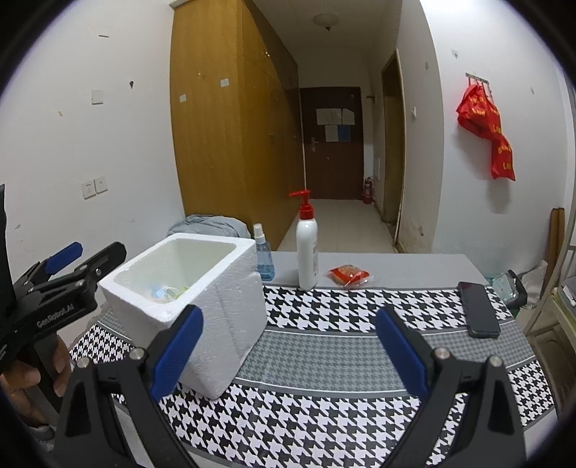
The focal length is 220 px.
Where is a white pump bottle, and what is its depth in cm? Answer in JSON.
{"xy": [307, 252], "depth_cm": 41.9}
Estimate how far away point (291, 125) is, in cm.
276.3
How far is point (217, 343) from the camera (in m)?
0.231
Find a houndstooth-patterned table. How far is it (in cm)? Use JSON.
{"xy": [324, 403], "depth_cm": 22.9}
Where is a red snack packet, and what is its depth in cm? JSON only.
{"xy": [348, 274], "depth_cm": 45.5}
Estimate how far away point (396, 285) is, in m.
0.435
